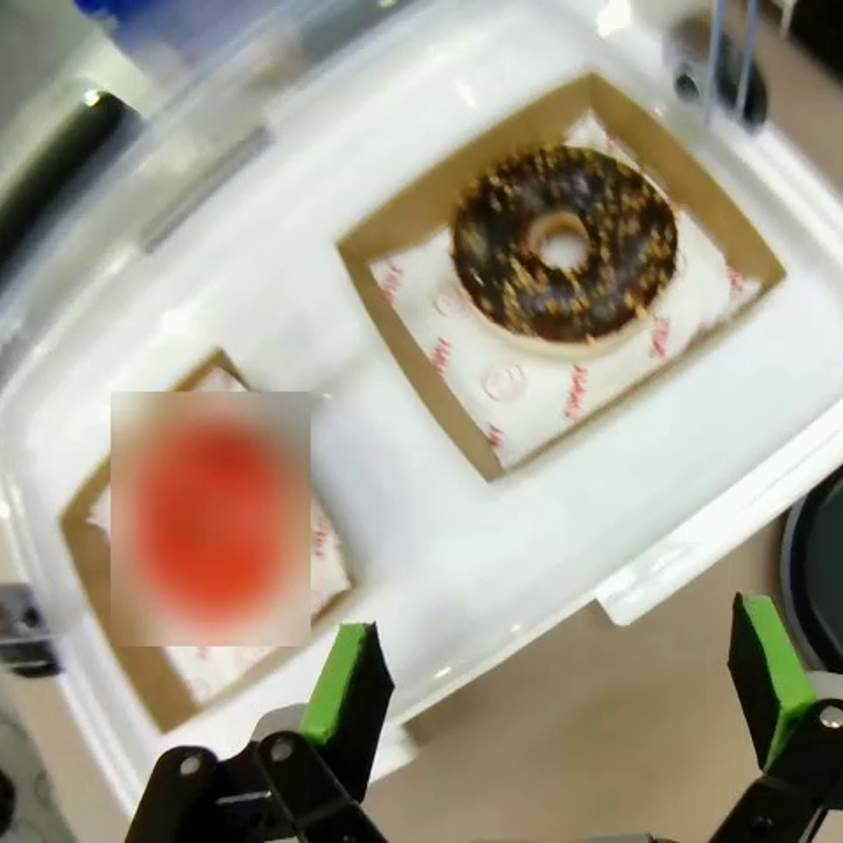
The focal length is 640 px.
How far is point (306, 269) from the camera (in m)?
0.303
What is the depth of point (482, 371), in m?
0.272
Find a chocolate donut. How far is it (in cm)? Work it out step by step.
Location: (548, 192)
Edge pixels: (453, 222), (674, 266)
Span in the image = √((674 - 453)² + (266 - 222)²) = 225 px
Actual span ≈ 9.2 cm
Distance = focal length × actual span / span in the image = 640 × 9.2 / 225 = 26.2 cm
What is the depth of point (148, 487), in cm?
27.1
